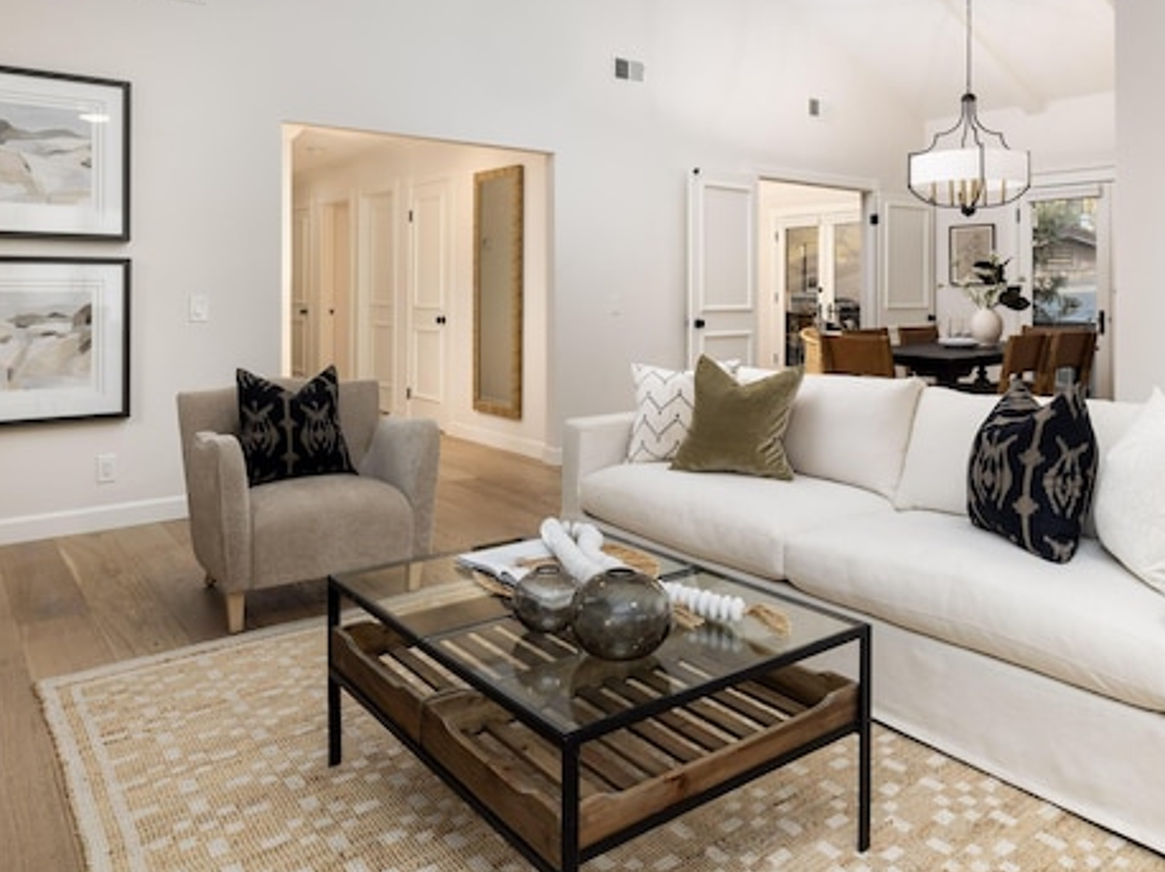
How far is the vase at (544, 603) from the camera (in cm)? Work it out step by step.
Edge pixels: (544, 564), (544, 634)
Real size ~ 14.2 cm
Size in the image = 634 - 564 = 70 px
Focal length ~ 940 px
Distance from the camera = focal length * real size / size in the image = 940 * 14.2 / 70 = 190.7 cm
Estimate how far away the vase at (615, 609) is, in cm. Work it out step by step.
Edge pixels: (570, 621), (674, 621)
Real size ~ 19.6 cm
Size in the image = 674 - 570 = 104 px
Distance from the camera = focal length * real size / size in the image = 940 * 19.6 / 104 = 177.2 cm
